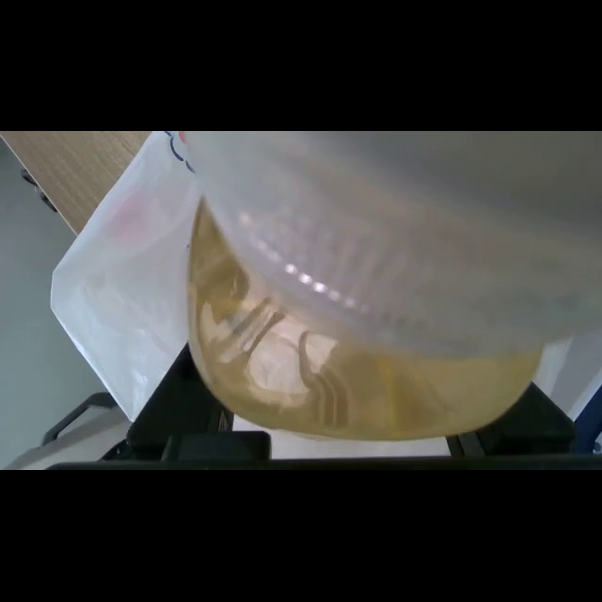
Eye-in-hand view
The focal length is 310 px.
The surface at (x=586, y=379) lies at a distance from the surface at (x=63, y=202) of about 14.2 in.
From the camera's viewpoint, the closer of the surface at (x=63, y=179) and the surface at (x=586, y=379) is the surface at (x=586, y=379).
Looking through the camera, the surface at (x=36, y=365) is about 37.8 in away.
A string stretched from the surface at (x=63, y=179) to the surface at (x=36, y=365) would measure 39.3 in.
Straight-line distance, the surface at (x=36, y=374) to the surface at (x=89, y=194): 39.9 in.
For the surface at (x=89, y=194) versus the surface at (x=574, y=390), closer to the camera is the surface at (x=574, y=390).
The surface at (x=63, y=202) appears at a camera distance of 9.6 in.
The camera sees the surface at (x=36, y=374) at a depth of 37.5 in.
